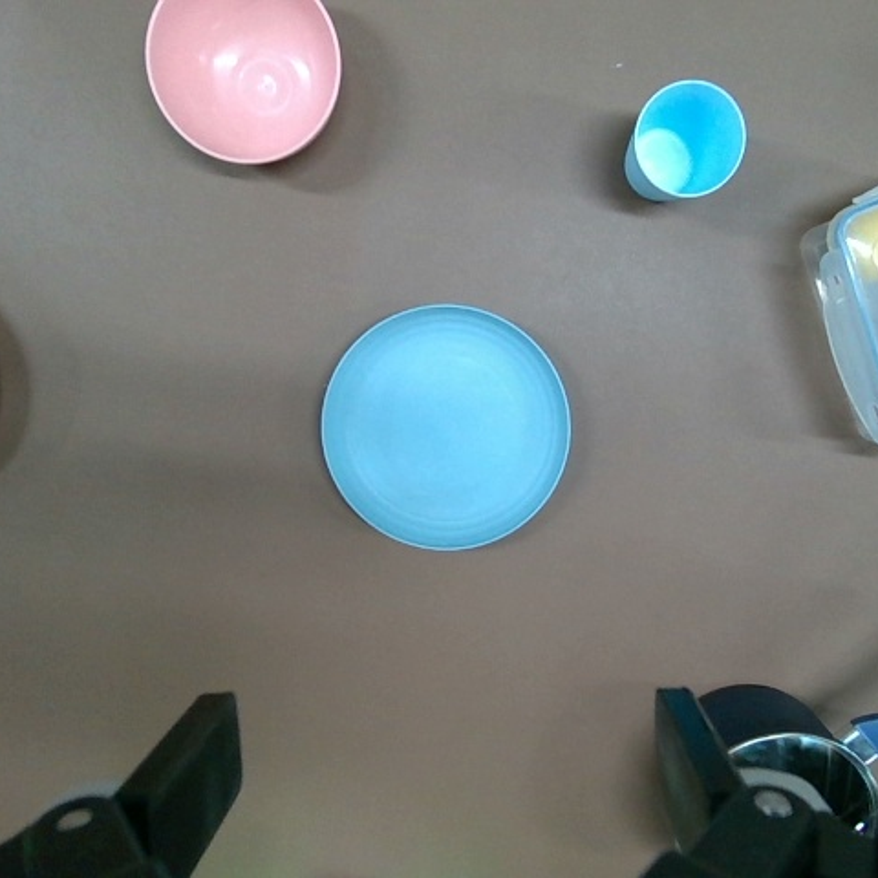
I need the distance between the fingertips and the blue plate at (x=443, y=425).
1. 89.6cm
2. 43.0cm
2. 43.0cm
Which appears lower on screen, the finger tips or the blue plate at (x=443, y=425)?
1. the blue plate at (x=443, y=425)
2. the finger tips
2. the finger tips
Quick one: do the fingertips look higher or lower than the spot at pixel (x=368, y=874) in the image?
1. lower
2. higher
2. higher
